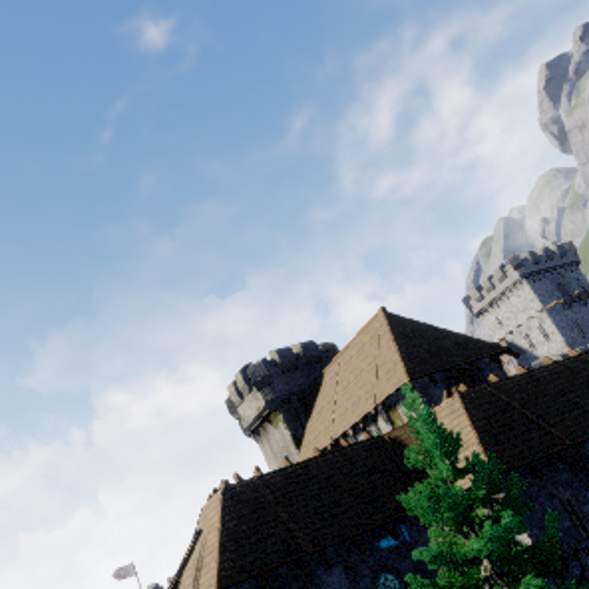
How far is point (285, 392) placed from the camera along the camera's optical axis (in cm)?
4685

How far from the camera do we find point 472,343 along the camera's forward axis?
36400 millimetres

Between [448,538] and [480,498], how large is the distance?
1.69 meters

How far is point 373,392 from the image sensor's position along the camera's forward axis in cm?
3621

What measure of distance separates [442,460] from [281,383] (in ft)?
105

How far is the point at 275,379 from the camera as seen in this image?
47.2 metres

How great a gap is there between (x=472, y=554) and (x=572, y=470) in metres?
9.43

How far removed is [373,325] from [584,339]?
2160 inches

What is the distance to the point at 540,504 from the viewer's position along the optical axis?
2101 cm

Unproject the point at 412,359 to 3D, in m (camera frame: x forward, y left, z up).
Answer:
(34.44, -6.01, -3.68)

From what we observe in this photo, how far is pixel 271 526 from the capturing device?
2067cm

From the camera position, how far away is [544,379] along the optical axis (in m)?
25.6

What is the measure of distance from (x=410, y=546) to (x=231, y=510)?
630 centimetres

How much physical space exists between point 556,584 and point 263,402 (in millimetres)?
29277

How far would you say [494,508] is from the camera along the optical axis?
55.0ft

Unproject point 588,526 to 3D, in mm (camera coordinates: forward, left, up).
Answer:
(21111, -9277, -7616)

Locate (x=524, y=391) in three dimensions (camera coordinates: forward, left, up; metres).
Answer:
(24.79, -8.39, -3.81)

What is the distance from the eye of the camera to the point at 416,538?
2187 centimetres
